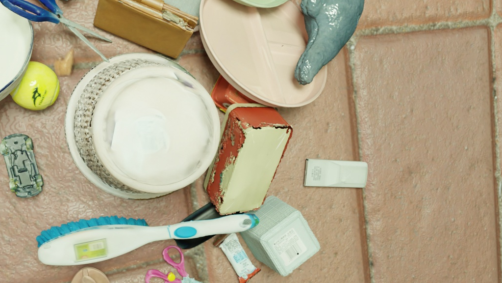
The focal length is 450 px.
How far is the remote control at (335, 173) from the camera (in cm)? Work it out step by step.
Edges: (304, 172), (367, 174)
Physical span parallel to the image plane: about 11.2 cm
Apparent span = sqrt((367 - 304)^2 + (174 - 172)^2) = 63 px
Distance from the camera = focal length * physical span / apparent span = 450 * 11.2 / 63 = 80.0 cm
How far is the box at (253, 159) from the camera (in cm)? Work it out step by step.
Edges: (264, 105), (230, 214)
Physical span parallel to the image plane: about 17.1 cm
Apparent span = sqrt((264 - 230)^2 + (214 - 105)^2) = 114 px
Distance from the camera = focal length * physical span / apparent span = 450 * 17.1 / 114 = 67.5 cm
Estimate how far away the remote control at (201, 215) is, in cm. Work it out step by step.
Edges: (177, 246), (225, 215)
Physical span parallel to the image plane: about 9.2 cm
Apparent span = sqrt((225 - 177)^2 + (246 - 215)^2) = 57 px
Distance from the camera = focal length * physical span / apparent span = 450 * 9.2 / 57 = 72.6 cm
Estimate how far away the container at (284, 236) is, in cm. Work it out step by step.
Edges: (250, 211), (296, 268)
Physical span parallel to the image plane: about 11.9 cm
Apparent span = sqrt((296 - 250)^2 + (268 - 211)^2) = 73 px
Distance from the camera = focal length * physical span / apparent span = 450 * 11.9 / 73 = 73.4 cm
